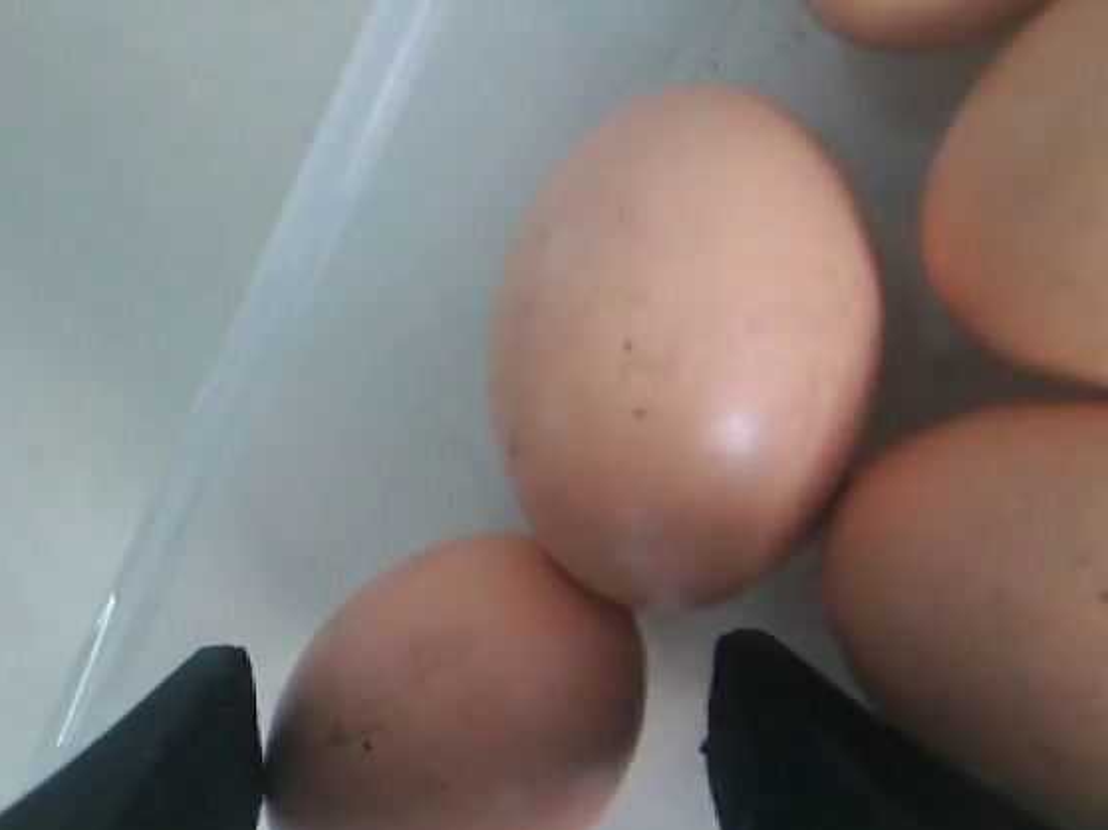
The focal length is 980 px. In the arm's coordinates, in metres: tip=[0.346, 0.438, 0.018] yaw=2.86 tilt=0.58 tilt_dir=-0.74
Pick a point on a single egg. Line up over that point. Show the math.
Single egg: pixel (451, 735)
Going straight down, the gripper lands at: (482, 712)
Gap right in the image ≈ 0.006 m (measured in the arm's xy plane; from this camera angle, the point appears left of the landing spot)
Gap up in the image ≈ 0.005 m (measured in the arm's xy plane; from this camera angle, the point appears below the landing spot)
Image right, in the arm's axes = (cos(yaw), sin(yaw)) = (cos(2.86), sin(2.86)) = (-0.961, 0.278)
Image up, in the arm's axes = (-sin(yaw), cos(yaw)) = (-0.278, -0.961)
Move = gap right * image right + gap up * image up = 0.006 * (-0.961, 0.278) + 0.005 * (-0.278, -0.961) = (-0.007, -0.003) m
New position = tip + move = (0.346, 0.438) + (-0.007, -0.003) = (0.339, 0.435) m
Length of the move = sqrt((-0.007)^2 + (-0.003)^2) = 0.008 m
Lined up before moving (within 0.02 m)? 0.008 < 0.02, so yes
